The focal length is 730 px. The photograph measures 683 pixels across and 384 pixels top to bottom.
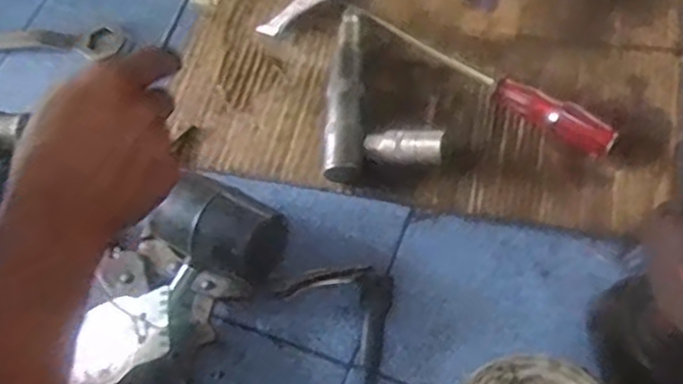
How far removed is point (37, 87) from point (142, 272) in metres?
0.220

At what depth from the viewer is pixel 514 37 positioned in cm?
62.8

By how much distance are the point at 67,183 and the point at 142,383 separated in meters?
0.173

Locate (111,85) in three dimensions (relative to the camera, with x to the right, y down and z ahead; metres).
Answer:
(-0.126, -0.059, 0.421)

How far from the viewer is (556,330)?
526mm

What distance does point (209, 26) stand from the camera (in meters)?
0.681

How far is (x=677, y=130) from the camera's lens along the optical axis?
0.568 metres

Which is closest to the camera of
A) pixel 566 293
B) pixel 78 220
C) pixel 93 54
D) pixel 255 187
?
pixel 78 220

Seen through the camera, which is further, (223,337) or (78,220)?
(223,337)

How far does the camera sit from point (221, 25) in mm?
680

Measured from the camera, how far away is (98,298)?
1.877ft

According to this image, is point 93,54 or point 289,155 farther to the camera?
point 93,54

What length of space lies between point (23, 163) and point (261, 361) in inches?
8.91

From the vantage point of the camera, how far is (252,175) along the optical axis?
24.10 inches

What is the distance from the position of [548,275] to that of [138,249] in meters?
0.316

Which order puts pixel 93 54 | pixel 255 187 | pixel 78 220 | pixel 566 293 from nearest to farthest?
pixel 78 220 < pixel 566 293 < pixel 255 187 < pixel 93 54

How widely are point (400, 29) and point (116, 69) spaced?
28.6 centimetres

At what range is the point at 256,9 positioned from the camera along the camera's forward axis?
68.5 cm

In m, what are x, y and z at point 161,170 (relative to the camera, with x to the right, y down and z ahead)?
(-0.104, -0.013, 0.443)

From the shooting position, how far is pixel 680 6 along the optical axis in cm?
62.0

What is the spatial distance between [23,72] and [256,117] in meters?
0.221

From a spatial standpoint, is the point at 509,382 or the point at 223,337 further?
the point at 223,337

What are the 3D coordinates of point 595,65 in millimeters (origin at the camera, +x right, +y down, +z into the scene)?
(217, -108, 608)
